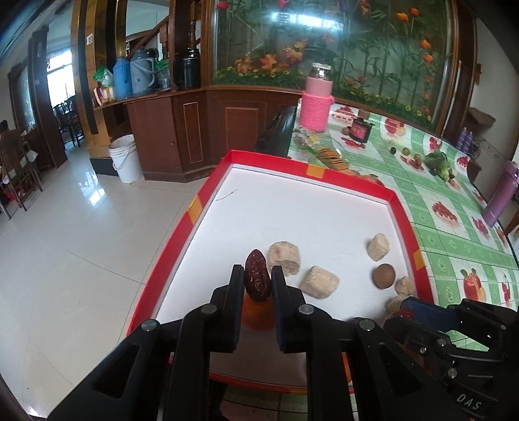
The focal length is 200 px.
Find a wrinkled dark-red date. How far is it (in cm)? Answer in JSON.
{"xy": [256, 272], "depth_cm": 11.8}
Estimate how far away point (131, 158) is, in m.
1.387
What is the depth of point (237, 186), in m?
0.257
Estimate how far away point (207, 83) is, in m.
1.098
